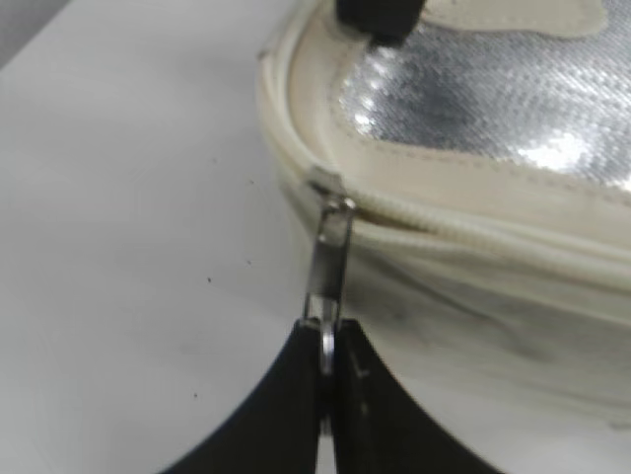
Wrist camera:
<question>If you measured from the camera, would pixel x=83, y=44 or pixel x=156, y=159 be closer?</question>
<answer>Looks like pixel x=156, y=159.</answer>
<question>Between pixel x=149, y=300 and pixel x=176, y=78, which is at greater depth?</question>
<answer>Pixel x=176, y=78 is the more distant one.</answer>
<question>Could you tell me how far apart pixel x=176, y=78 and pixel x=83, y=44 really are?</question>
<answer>approx 57 mm</answer>
